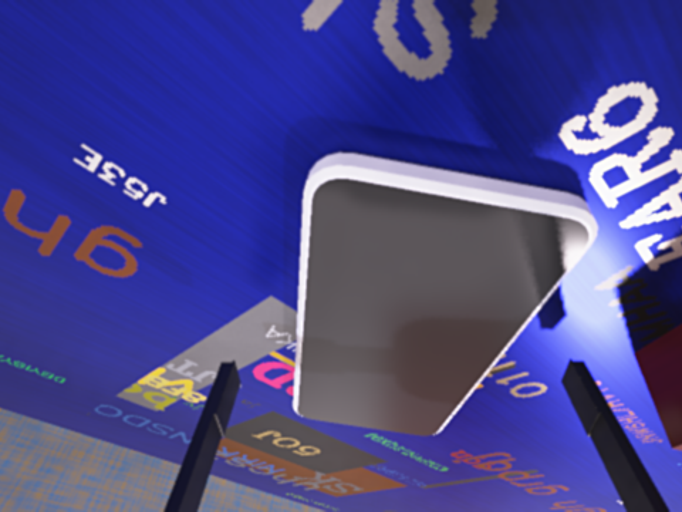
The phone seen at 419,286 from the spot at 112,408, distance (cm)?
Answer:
approx 21.2cm
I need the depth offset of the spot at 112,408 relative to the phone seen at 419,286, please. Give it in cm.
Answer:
by 12.7cm
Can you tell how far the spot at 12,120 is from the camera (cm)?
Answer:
Roughly 10.0cm.
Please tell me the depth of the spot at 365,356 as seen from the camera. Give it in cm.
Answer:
It's roughly 14.3cm from the lens.
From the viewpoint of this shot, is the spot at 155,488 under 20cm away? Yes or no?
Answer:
No.
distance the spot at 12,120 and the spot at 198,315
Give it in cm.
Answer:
Straight line: 7.9cm.
